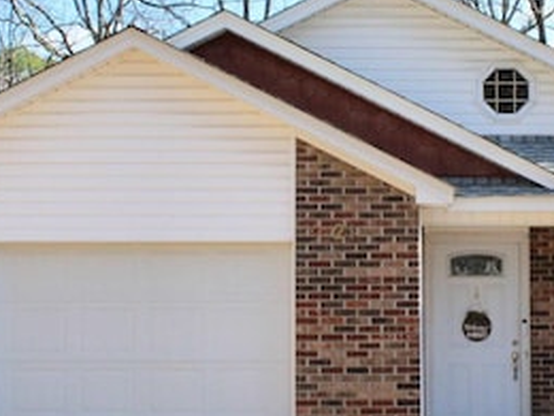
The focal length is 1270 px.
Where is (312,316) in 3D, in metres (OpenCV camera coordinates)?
(0.31, 0.96, 11.28)

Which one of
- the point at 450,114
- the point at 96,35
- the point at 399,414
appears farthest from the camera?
the point at 96,35

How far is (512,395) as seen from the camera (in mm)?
12877

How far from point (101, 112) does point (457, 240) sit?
3948 mm

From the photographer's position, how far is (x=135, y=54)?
37.0 ft

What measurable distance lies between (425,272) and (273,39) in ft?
9.44

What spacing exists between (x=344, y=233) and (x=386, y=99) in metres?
2.12

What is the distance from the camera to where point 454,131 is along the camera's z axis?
40.7 feet

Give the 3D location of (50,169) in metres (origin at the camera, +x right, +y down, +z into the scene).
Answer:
(-1.98, -0.34, 11.46)

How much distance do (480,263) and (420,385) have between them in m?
2.26

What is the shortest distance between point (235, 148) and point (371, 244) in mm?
1473

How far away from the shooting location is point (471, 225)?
41.0 feet

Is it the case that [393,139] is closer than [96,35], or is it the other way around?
[393,139]

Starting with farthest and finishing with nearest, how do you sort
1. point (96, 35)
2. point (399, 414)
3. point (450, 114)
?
point (96, 35)
point (450, 114)
point (399, 414)

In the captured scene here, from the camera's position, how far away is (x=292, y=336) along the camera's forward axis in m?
11.4

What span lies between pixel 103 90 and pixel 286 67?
2.57 m

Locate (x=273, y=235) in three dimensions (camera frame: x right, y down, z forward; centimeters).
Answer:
(-2, 24, 1131)

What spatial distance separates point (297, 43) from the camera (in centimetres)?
1427

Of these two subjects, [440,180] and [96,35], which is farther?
[96,35]

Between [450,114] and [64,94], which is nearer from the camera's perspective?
[64,94]

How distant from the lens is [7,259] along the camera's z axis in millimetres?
11705

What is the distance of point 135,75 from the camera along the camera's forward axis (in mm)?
11351

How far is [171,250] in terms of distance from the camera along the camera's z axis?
38.1ft
